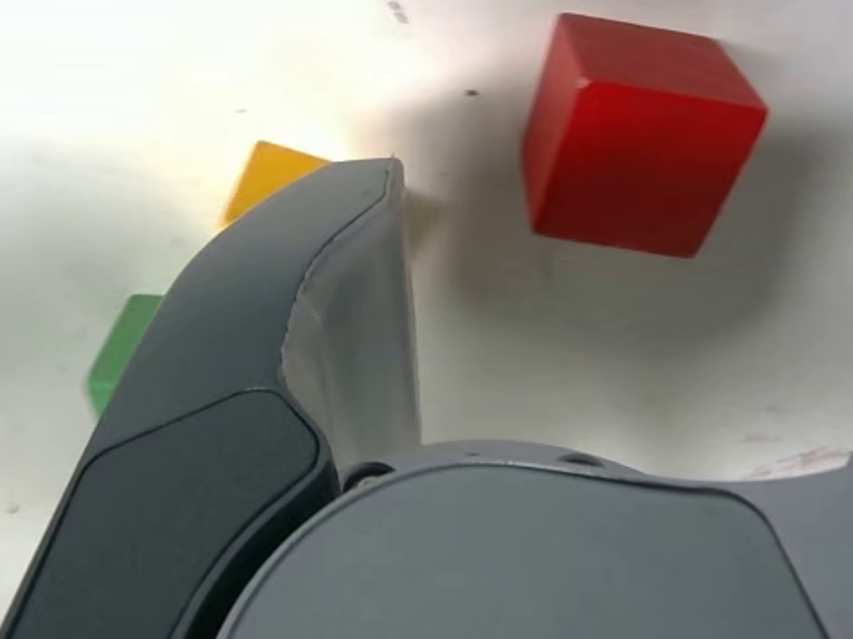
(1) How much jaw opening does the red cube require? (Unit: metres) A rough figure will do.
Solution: Around 0.05 m.
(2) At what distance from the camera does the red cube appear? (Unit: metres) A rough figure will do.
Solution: Around 0.14 m.
